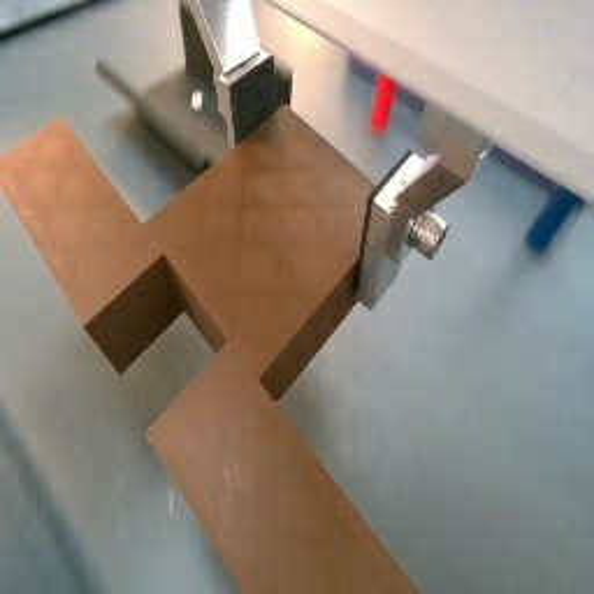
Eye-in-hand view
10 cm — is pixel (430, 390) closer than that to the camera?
No
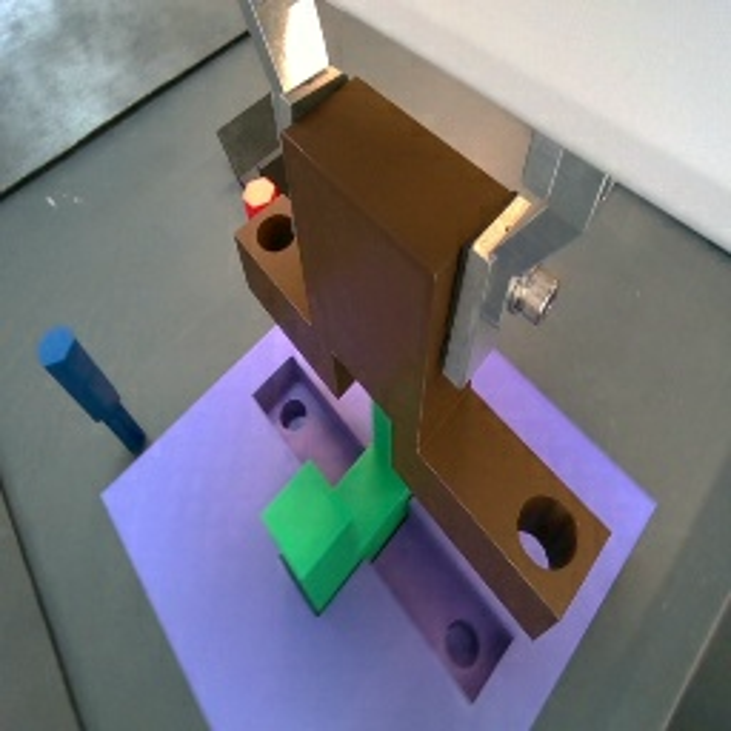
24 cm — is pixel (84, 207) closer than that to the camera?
No
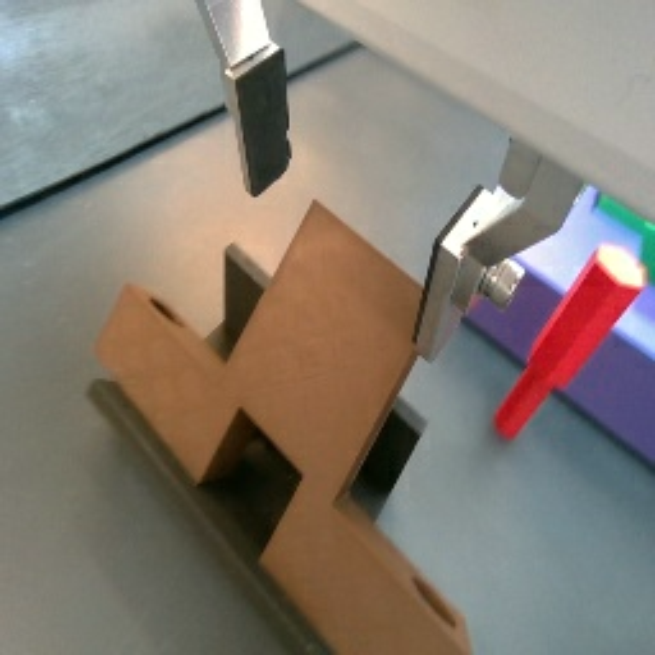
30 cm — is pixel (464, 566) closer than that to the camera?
Yes
